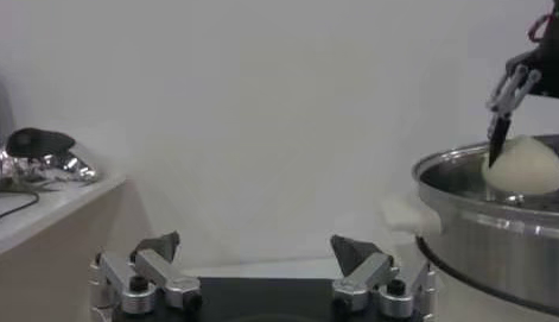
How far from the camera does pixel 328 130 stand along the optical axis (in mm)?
700

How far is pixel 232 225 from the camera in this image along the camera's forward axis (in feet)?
2.462

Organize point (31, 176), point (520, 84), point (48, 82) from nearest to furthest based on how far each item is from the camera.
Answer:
point (520, 84)
point (31, 176)
point (48, 82)

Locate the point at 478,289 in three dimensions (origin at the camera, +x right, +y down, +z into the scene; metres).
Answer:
(0.158, 0.102, 0.331)

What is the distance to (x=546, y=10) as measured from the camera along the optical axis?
0.637 m

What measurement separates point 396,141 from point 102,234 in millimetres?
601

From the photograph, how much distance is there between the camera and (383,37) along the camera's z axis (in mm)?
662

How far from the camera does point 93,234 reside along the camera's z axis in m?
0.779

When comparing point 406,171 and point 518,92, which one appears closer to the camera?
point 518,92

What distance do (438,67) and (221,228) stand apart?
18.88 inches

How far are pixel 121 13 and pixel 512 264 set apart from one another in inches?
27.13

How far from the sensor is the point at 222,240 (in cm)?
75.9

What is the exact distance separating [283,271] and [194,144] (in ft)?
0.923

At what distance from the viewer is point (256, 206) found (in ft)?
2.422

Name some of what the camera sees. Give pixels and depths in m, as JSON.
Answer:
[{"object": "baozi", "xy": [523, 166], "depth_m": 0.423}]

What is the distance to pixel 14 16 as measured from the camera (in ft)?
2.292

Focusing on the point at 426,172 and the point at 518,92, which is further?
the point at 426,172

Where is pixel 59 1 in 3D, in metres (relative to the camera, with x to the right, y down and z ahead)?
(-0.416, -0.301, 0.687)
